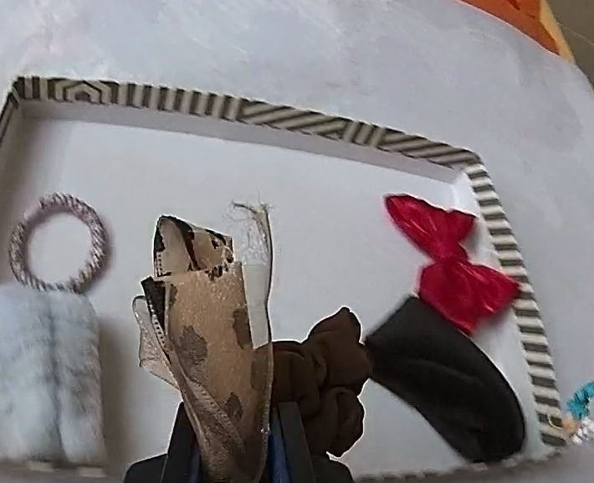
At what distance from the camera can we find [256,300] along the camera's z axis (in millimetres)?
110

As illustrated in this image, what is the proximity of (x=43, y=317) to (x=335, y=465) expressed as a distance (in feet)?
0.499

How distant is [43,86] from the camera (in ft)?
0.929

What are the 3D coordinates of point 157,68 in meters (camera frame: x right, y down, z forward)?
(-0.095, -0.124, 0.340)

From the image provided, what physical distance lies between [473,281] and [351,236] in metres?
0.083

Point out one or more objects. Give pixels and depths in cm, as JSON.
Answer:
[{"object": "leopard ribbon scrunchie", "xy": [220, 345], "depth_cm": 10.5}, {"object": "white table", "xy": [325, 43], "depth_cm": 39.0}, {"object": "striped tray", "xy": [241, 112], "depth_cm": 32.5}]

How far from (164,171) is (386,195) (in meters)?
0.147

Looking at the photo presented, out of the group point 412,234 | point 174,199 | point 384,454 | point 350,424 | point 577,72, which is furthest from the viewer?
point 577,72

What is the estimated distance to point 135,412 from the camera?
0.735ft

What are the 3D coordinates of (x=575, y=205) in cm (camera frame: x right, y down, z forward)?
(27.5, -4.0, 45.5)

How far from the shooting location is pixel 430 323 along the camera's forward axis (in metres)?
0.275

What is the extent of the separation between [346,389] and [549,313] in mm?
278

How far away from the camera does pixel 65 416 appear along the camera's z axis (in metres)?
0.181

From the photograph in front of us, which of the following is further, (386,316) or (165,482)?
(386,316)

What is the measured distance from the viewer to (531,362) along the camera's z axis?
292 mm

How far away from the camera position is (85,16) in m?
0.334

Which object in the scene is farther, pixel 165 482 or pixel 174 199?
pixel 174 199

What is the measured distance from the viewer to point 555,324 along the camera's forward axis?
35.6 centimetres
